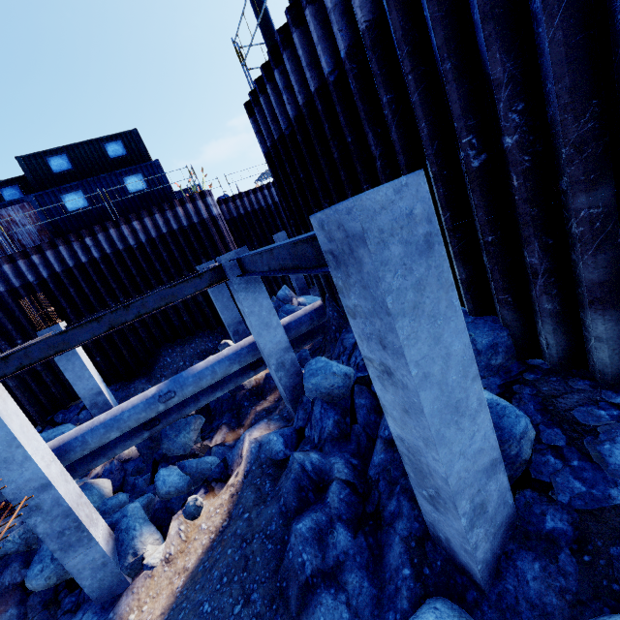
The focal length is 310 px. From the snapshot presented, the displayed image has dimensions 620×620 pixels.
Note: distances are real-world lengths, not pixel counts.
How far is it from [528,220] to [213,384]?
8379mm

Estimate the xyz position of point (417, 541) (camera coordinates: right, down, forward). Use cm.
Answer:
(117, 254, 340)

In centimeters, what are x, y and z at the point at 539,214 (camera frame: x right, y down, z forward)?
(246, -102, 332)

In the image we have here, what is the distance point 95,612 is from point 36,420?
10600mm

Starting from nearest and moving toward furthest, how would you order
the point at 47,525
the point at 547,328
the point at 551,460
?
the point at 551,460 → the point at 547,328 → the point at 47,525

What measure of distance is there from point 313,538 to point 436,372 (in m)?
3.24

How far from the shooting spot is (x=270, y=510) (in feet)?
16.4

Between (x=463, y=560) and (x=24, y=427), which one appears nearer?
(x=463, y=560)

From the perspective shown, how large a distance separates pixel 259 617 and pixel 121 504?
19.3 feet

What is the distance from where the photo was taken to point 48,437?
1016 cm

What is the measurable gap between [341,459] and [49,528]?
538 cm

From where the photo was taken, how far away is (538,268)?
353 cm

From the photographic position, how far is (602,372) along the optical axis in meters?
3.45

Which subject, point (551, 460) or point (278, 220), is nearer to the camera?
point (551, 460)

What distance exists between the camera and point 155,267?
14.5 meters

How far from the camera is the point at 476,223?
4031 mm

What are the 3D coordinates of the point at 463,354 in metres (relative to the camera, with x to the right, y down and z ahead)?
(1.18, 0.34, 2.38)

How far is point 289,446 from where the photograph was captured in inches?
253

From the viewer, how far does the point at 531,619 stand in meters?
2.50

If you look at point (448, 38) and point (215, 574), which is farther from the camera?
point (215, 574)

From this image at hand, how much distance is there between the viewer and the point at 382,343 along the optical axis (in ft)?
7.62

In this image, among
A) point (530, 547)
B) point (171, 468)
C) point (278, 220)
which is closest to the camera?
point (530, 547)

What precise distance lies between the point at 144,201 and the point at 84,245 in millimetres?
4185
